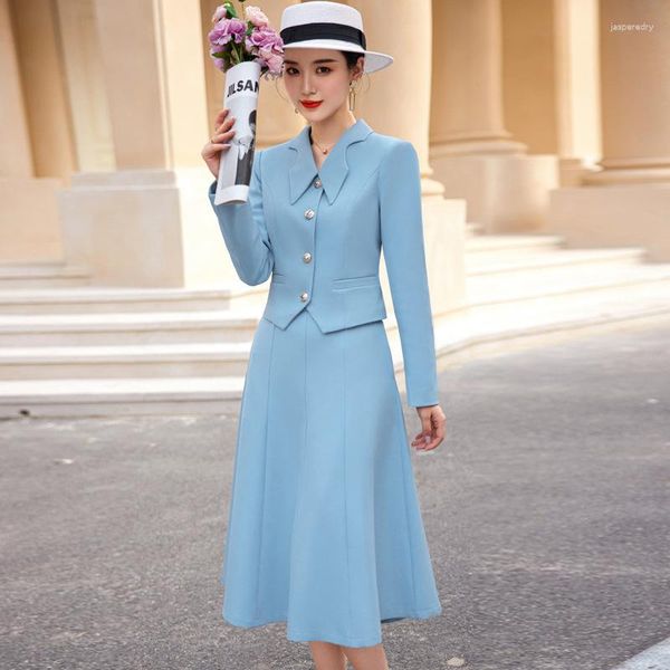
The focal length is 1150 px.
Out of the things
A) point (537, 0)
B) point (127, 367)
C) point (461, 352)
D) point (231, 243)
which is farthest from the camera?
point (537, 0)

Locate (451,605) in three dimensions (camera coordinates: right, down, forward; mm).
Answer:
(380, 882, 3750)

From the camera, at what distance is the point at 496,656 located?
3346 millimetres

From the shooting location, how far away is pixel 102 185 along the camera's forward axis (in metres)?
9.00

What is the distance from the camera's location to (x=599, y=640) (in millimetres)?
3430

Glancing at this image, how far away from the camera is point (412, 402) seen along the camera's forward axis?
2816mm

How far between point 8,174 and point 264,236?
952cm

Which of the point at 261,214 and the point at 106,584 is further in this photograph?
the point at 106,584

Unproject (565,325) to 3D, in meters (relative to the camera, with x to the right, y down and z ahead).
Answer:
(2.08, -0.09, 10.41)

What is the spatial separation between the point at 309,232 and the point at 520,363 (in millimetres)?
6117

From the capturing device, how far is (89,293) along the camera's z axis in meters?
8.56

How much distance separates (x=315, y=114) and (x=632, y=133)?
12.6 metres

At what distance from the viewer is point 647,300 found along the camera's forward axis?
11727 mm

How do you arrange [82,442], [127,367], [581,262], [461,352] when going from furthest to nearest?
[581,262], [461,352], [127,367], [82,442]

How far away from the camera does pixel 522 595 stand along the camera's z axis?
381 cm

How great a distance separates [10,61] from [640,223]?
25.3 ft

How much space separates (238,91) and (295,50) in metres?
0.23

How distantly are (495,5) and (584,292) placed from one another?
4783 millimetres

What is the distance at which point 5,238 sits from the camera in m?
11.4

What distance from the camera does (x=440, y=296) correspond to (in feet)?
33.1

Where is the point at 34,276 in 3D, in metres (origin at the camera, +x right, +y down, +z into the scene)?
(-2.41, -0.47, 9.21)

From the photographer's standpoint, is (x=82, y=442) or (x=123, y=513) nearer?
(x=123, y=513)

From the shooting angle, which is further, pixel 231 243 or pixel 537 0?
pixel 537 0
